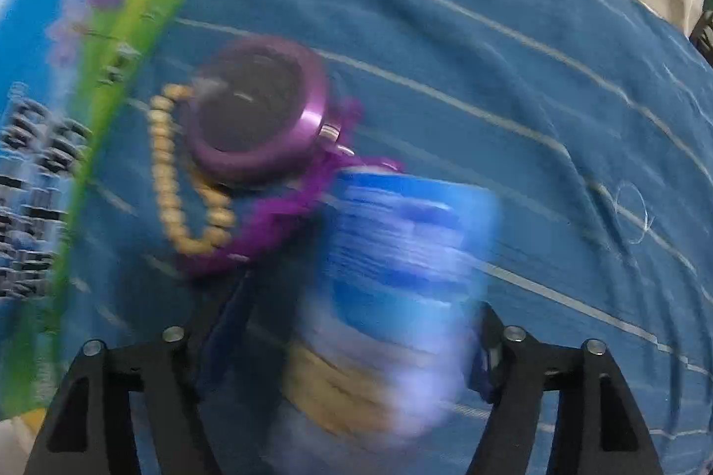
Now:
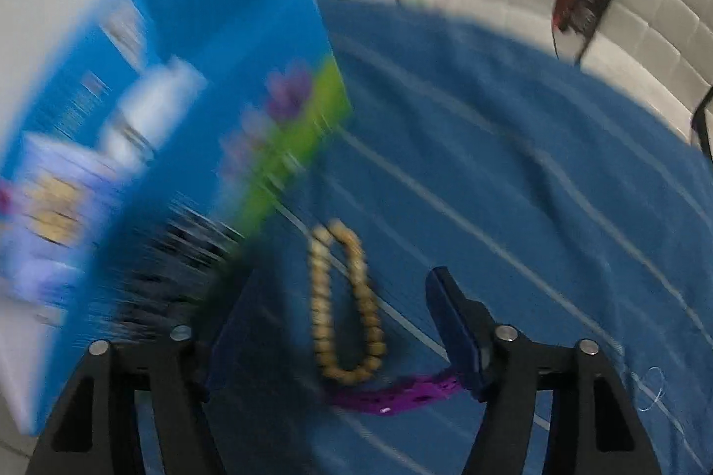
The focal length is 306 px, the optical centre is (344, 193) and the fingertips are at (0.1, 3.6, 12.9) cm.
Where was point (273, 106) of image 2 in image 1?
out of view
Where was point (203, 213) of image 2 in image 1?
[46, 106]
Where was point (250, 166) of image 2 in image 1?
[83, 53]
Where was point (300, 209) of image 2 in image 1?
[141, 92]
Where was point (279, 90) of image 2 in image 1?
out of view
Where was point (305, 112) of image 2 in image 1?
out of view
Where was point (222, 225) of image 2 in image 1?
[69, 120]
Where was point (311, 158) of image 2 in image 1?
[149, 46]
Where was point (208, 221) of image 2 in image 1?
[53, 115]
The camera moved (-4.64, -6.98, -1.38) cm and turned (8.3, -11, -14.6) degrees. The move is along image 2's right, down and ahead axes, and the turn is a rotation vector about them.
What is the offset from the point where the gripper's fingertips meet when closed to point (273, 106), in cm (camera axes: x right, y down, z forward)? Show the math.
Match in image 1: out of view, so can't triangulate
Depth ≈ 14.0 cm
Right of the camera ≈ -3.4 cm
Down from the camera ≈ -4.2 cm
Offset = (right, down, depth) − fingertips = (-3.4, -4.2, 14.0) − (0.1, 3.6, 12.9) = (-3.5, -7.8, 1.1) cm
Between the fingers? no
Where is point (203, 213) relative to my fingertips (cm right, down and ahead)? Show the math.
Match in image 1: (46, 106)
Lens distortion: too large to triangulate
Depth ≈ 13.5 cm
Right of the camera ≈ -6.7 cm
Down from the camera ≈ 1.0 cm
Offset = (right, down, depth) − fingertips = (-6.7, 1.0, 13.5) − (0.1, 3.6, 12.9) = (-6.8, -2.6, 0.6) cm
Between the fingers? no
